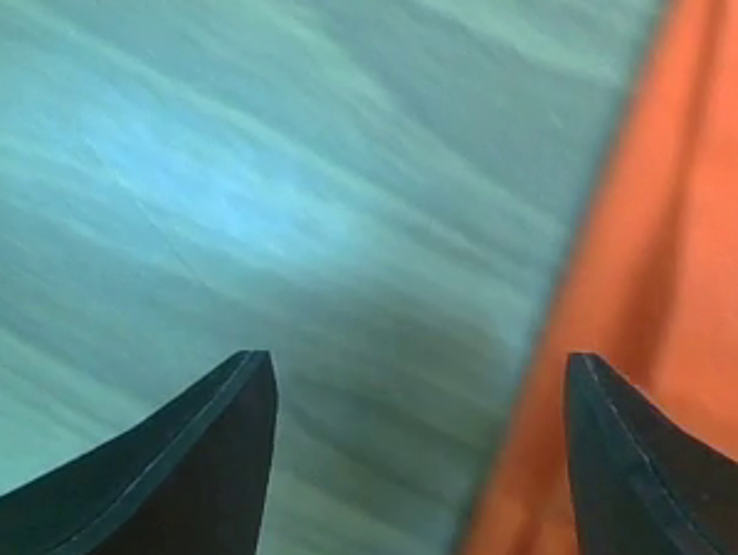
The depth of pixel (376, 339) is 0.190 m.
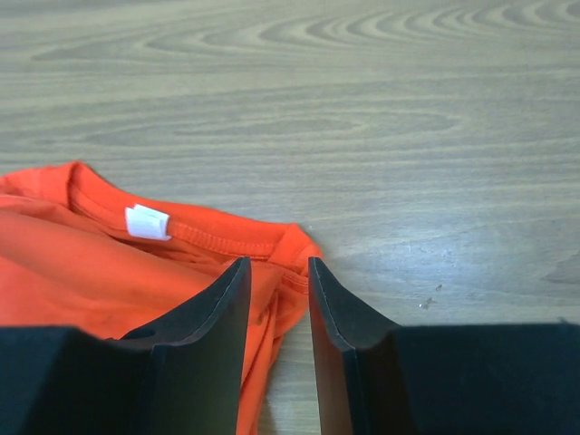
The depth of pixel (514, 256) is 0.228 m.
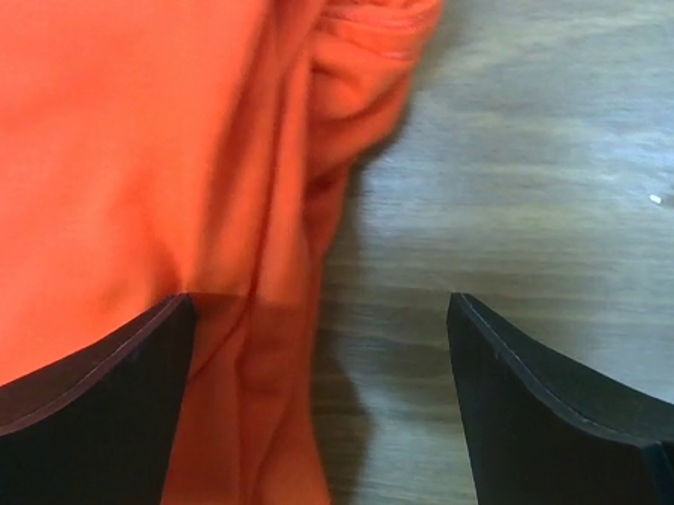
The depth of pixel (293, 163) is 0.142 m.
